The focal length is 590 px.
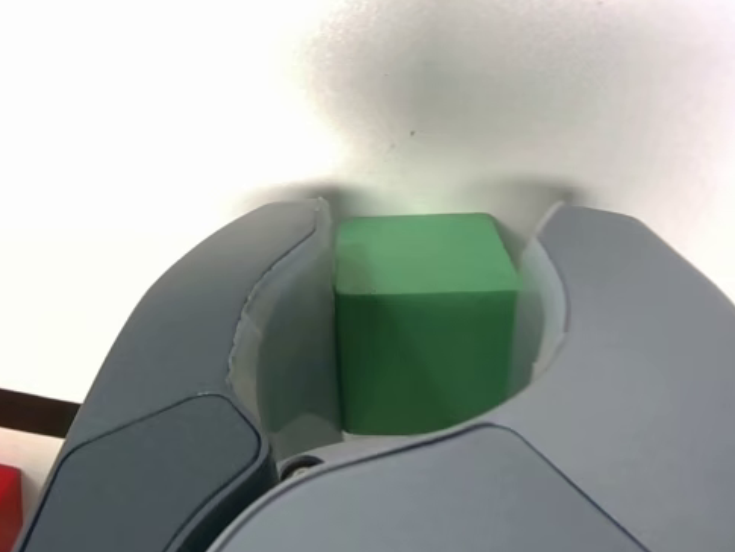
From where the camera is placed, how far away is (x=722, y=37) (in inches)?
5.46

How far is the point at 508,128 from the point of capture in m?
0.148

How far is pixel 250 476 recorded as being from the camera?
2.62 inches

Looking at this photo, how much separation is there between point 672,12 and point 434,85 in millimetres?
55

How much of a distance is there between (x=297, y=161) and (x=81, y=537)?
10.9 centimetres

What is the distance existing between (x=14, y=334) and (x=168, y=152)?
0.083 meters

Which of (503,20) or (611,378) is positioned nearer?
(611,378)

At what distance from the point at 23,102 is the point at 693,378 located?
155mm

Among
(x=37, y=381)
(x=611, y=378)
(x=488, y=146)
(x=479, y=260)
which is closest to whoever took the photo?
(x=611, y=378)

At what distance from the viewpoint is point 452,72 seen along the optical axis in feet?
0.464

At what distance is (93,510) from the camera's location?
6.3cm

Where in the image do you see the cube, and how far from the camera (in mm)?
(426, 322), 118 mm

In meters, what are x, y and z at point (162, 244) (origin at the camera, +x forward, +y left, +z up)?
(0.164, 0.058, 0.009)

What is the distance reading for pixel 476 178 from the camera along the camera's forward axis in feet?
0.508

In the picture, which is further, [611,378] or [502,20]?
[502,20]

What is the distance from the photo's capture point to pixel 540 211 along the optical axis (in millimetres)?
159

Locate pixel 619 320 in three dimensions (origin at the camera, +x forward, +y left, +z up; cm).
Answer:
(7.8, -3.2, -0.6)

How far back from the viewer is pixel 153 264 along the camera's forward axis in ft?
0.548
